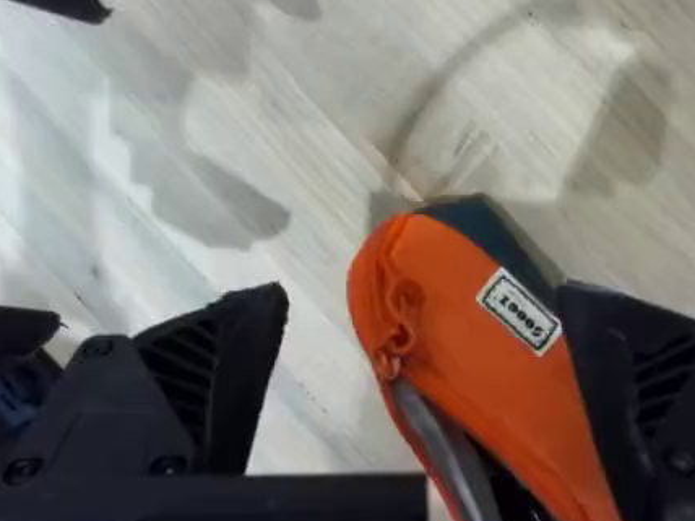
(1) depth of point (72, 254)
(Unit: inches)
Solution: Point (72, 254) appears at a camera distance of 15.9in.
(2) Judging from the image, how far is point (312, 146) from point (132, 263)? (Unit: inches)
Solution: Point (312, 146) and point (132, 263) are 5.9in apart.
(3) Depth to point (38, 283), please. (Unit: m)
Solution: Looking through the camera, point (38, 283) is about 0.424m away.
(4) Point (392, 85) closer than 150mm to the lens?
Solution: no
